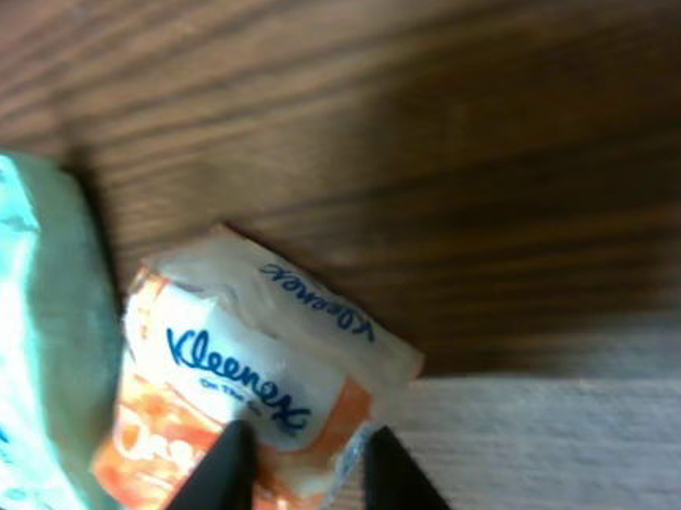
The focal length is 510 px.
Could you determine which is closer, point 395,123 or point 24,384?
point 395,123

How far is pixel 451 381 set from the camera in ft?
0.343

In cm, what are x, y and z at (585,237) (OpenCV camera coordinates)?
(4.0, -0.3, 8.5)

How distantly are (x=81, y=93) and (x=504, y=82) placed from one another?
0.089 m

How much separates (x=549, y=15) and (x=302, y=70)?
0.040 m

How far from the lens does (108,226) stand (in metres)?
0.125

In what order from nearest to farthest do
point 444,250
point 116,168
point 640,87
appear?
point 640,87, point 444,250, point 116,168

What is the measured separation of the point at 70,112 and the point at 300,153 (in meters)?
0.059

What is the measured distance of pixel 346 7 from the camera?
84mm

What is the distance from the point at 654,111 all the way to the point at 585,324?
1.43 inches

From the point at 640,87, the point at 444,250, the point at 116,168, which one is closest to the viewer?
the point at 640,87

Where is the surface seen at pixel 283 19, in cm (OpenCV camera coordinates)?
(-1.0, -4.1, 8.9)

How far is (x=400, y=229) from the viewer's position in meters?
0.096

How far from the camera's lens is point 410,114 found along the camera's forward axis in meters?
0.087

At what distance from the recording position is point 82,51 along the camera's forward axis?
0.353 feet

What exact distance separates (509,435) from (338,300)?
4.4 centimetres

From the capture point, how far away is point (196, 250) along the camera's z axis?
0.100m

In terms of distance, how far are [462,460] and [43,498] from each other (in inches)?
4.42

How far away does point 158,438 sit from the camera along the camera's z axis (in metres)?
0.101

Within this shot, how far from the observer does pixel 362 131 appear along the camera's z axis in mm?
92

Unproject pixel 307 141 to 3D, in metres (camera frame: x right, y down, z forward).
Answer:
(-0.006, -0.021, 0.096)

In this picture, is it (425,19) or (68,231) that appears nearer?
(425,19)

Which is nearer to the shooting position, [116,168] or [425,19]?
[425,19]
